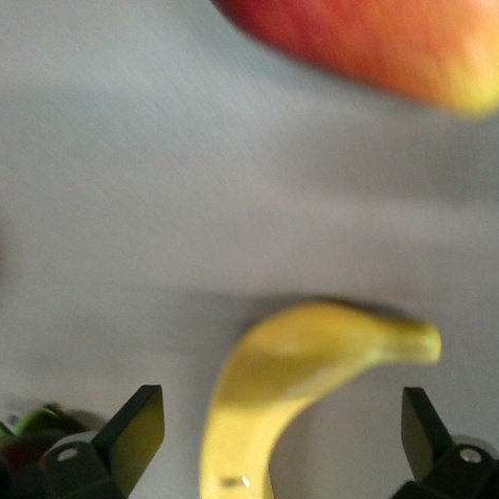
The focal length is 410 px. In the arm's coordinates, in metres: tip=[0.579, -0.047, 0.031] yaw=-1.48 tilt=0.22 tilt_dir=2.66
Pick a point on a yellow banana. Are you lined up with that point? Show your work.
Yellow banana: pixel (308, 349)
Spot straight below the gripper: (283, 402)
Error right in the image: about 0.010 m
Error up in the image: about 0.023 m
Image right, in the arm's axes = (cos(yaw), sin(yaw)) = (cos(-1.48), sin(-1.48)) = (0.091, -0.996)
Image up, in the arm's axes = (-sin(yaw), cos(yaw)) = (0.996, 0.091)
Move = error right * image right + error up * image up = 0.010 * (0.091, -0.996) + 0.023 * (0.996, 0.091) = (0.024, -0.008) m
New position = tip + move = (0.579, -0.047) + (0.024, -0.008) = (0.603, -0.055) m
Length of the move = sqrt(0.024^2 + (-0.008)^2) = 0.025 m
Lined up (within 0.02 m)? 0.025 >= 0.02, so no
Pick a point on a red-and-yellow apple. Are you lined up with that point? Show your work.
Red-and-yellow apple: pixel (463, 57)
Spot straight below the gripper: (283, 402)
Error right in the image: about 0.059 m
Error up in the image: about 0.126 m
Image right, in the arm's axes = (cos(yaw), sin(yaw)) = (cos(-1.48), sin(-1.48)) = (0.091, -0.996)
Image up, in the arm's axes = (-sin(yaw), cos(yaw)) = (0.996, 0.091)
Move = error right * image right + error up * image up = 0.059 * (0.091, -0.996) + 0.126 * (0.996, 0.091) = (0.131, -0.047) m
New position = tip + move = (0.579, -0.047) + (0.131, -0.047) = (0.710, -0.094) m
Length of the move = sqrt(0.131^2 + (-0.047)^2) = 0.139 m
Lined up (within 0.02 m)? 0.139 >= 0.02, so no
